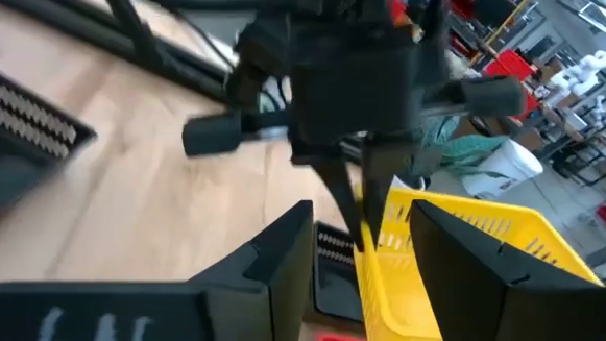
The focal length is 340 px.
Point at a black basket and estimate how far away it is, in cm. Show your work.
Pixel: (335, 295)
Opposite edges: (325, 224), (339, 320)
Span in pixels = √((339 − 325)² + (320 − 224)²) = 97 px
Physical span ≈ 11.2 cm
Depth = focal length × physical span / span in pixels = 340 × 11.2 / 97 = 39.3 cm
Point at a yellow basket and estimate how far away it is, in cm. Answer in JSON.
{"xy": [386, 305], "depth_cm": 15.8}
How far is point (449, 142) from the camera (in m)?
0.562
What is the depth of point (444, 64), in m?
0.158
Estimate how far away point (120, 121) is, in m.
0.406
